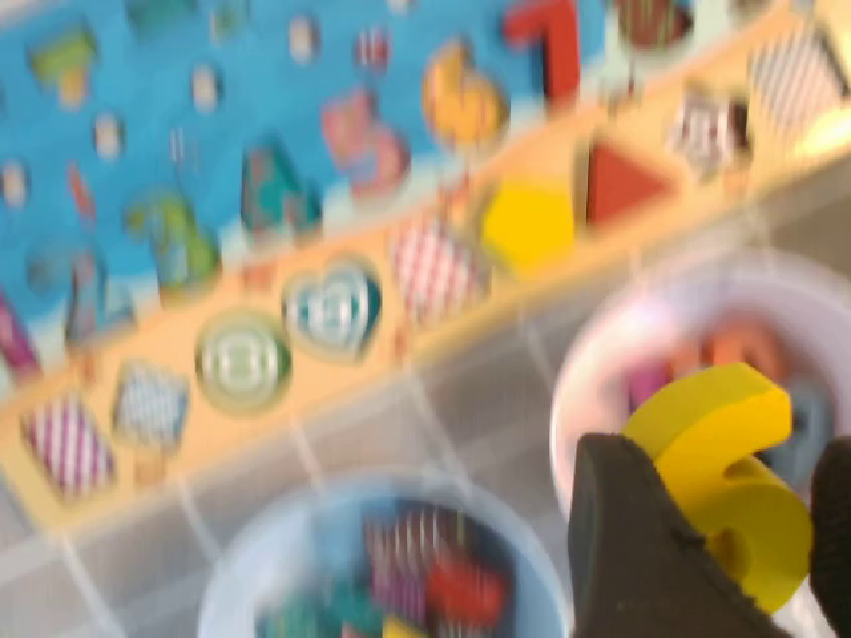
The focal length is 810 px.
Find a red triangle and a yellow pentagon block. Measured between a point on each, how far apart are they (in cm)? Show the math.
Red triangle: pixel (621, 185), depth ≈ 29.7 cm
Yellow pentagon block: pixel (527, 219), depth ≈ 29.5 cm
Gap across the image ≈ 3.7 cm
Depth gap = 29.7 - 29.5 = 0.2 cm
Distance = √(gap across the image² + depth gap²) = √(3.7² + 0.2²) = 3.7 cm
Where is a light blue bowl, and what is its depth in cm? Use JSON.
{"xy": [306, 541], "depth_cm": 30.5}
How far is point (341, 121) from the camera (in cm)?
30.0
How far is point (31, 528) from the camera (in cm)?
32.1
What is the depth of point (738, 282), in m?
0.266
